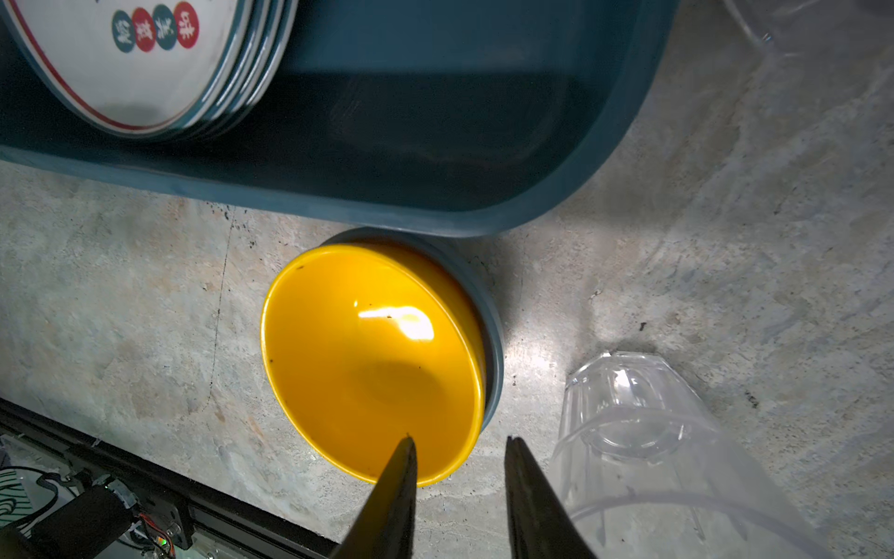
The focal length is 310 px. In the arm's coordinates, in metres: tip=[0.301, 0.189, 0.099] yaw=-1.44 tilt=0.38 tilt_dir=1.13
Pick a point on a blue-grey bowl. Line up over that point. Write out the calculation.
Blue-grey bowl: pixel (492, 339)
Spot straight below the gripper: (480, 394)
Offset right in the picture ≈ 0.000 m
Offset up in the picture ≈ 0.011 m
Picture right, in the arm's axes = (cos(yaw), sin(yaw)) = (cos(-1.44), sin(-1.44)) = (0.130, -0.991)
Picture up, in the arm's axes = (-sin(yaw), cos(yaw)) = (0.991, 0.130)
Move = offset right × picture right + offset up × picture up = 0.000 × (0.130, -0.991) + 0.011 × (0.991, 0.130) = (0.011, 0.001) m
Goal = tip + move = (0.301, 0.189) + (0.011, 0.001) = (0.312, 0.190) m
Length of the move = √(0.011² + 0.001²) = 0.011 m
Already lined up (within 0.02 m)? 0.011 < 0.02, so yes
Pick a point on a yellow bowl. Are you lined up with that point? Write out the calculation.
Yellow bowl: pixel (373, 357)
Spot straight below the gripper: (480, 394)
Offset right in the picture ≈ -0.067 m
Offset up in the picture ≈ -0.012 m (measured in the arm's xy plane; from this camera angle, the point appears above the landing spot)
Picture right, in the arm's axes = (cos(yaw), sin(yaw)) = (cos(-1.44), sin(-1.44)) = (0.130, -0.991)
Picture up, in the arm's axes = (-sin(yaw), cos(yaw)) = (0.991, 0.130)
Move = offset right × picture right + offset up × picture up = -0.067 × (0.130, -0.991) + (-0.012) × (0.991, 0.130) = (-0.021, 0.065) m
Goal = tip + move = (0.301, 0.189) + (-0.021, 0.065) = (0.280, 0.254) m
Length of the move = √((-0.021)² + 0.065²) = 0.068 m
Lined up (within 0.02 m)? 0.068 ≥ 0.02, so no
